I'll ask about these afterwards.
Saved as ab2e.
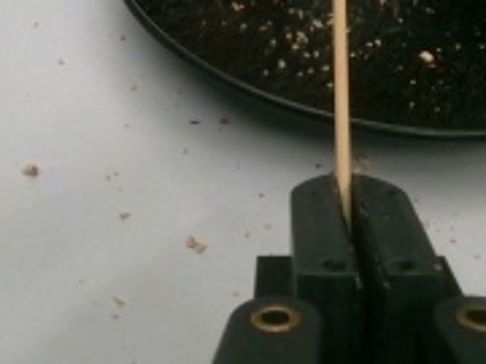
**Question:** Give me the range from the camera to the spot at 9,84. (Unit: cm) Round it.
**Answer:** 20 cm.

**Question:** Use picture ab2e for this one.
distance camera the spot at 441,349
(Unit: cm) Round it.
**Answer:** 7 cm.

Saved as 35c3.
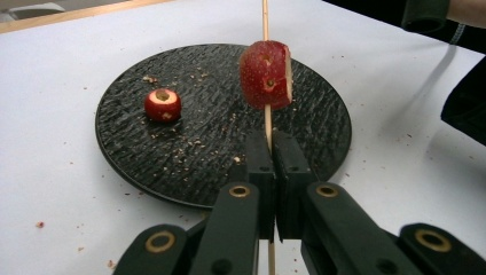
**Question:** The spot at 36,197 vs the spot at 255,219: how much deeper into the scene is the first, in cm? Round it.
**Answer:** 10 cm.

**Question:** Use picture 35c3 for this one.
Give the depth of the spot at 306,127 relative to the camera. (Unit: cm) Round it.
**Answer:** 21 cm.

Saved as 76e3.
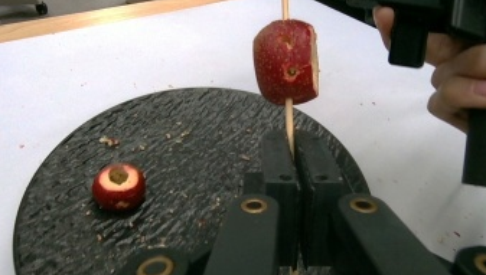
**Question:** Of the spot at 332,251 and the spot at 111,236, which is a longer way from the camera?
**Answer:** The spot at 111,236.

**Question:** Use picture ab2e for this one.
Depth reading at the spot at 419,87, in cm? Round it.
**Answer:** 18 cm.

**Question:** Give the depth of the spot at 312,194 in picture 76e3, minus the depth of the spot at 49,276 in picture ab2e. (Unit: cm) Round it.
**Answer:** -8 cm.

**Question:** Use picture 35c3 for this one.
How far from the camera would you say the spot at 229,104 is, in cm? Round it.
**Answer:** 23 cm.

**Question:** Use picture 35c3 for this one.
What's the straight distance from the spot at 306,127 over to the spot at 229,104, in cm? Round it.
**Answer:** 7 cm.

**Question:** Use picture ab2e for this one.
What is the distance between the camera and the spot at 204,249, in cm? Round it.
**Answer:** 16 cm.

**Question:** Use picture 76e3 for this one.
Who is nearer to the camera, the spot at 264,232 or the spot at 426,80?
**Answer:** The spot at 264,232.

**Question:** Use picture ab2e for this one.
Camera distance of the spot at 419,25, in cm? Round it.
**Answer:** 21 cm.

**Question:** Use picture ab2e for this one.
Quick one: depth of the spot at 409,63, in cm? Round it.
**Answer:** 19 cm.

